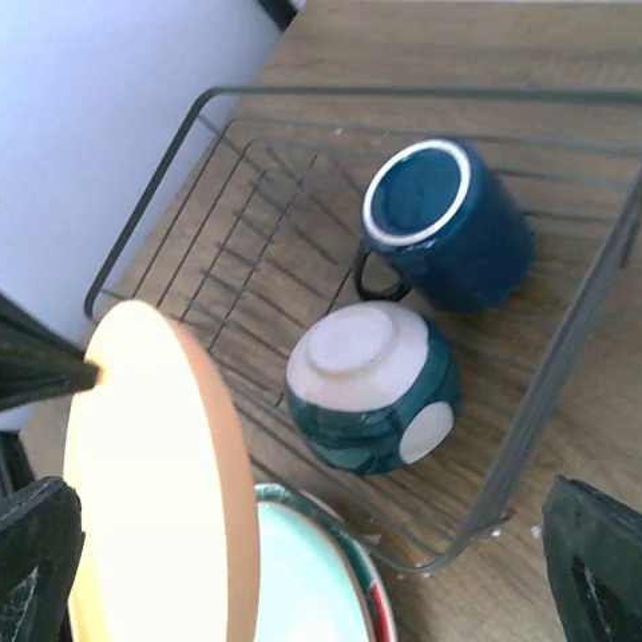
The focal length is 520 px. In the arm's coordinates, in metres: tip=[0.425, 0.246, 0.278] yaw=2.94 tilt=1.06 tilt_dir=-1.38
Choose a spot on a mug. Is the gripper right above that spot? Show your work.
Mug: at (444, 221)
Going straight down, the gripper lands at: (575, 574)
Gap right in the picture ≈ -0.010 m
Gap up in the picture ≈ 0.173 m
Picture right, in the arm's axes = (cos(yaw), sin(yaw)) = (cos(2.94), sin(2.94)) = (-0.980, 0.200)
Picture up, in the arm's axes = (-sin(yaw), cos(yaw)) = (-0.200, -0.980)
Move = gap right × picture right + gap up × picture up = -0.010 × (-0.980, 0.200) + 0.173 × (-0.200, -0.980) = (-0.025, -0.172) m
New position = tip + move = (0.425, 0.246) + (-0.025, -0.172) = (0.400, 0.074) m
Distance to move = √((-0.025)² + (-0.172)²) = 0.174 m
Lined up (within 0.02 m)? 0.174 ≥ 0.02, so no
